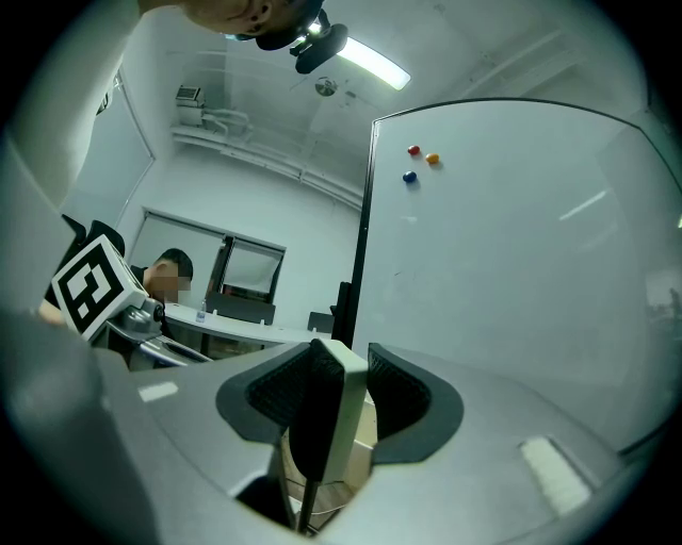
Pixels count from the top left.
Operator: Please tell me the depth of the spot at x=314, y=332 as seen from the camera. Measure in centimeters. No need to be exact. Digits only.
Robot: 190
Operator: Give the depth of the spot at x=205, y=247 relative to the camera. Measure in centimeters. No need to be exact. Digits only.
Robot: 169
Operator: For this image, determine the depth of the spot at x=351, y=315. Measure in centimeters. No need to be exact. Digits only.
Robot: 28
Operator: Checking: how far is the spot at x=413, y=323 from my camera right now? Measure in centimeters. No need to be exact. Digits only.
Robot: 22
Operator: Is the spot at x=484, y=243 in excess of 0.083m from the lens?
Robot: yes
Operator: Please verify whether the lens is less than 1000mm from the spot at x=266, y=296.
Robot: no
